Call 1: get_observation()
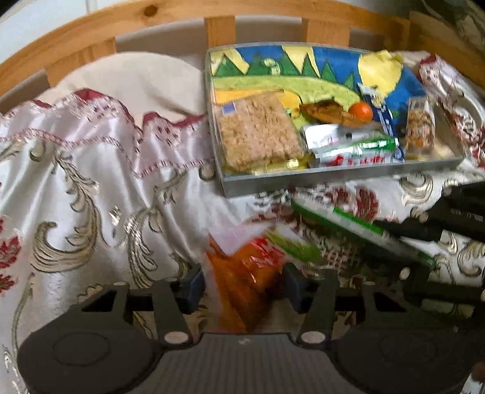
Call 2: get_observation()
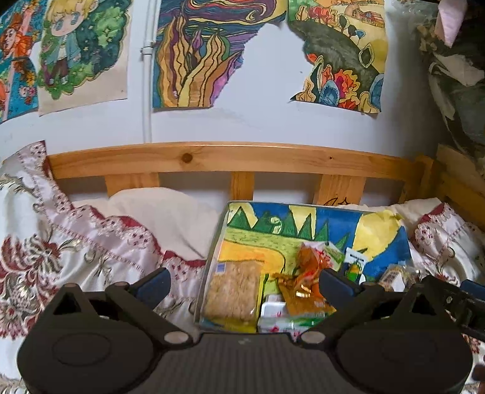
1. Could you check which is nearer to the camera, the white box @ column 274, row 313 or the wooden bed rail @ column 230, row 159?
The white box
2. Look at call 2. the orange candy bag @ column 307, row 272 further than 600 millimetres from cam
No
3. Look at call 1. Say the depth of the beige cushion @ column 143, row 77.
Approx. 268 millimetres
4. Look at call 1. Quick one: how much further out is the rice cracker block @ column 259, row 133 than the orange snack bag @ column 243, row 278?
Approx. 94 millimetres
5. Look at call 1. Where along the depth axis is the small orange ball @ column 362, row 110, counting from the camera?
Approx. 245 millimetres
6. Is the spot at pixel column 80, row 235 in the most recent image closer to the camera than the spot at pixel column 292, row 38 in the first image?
Yes
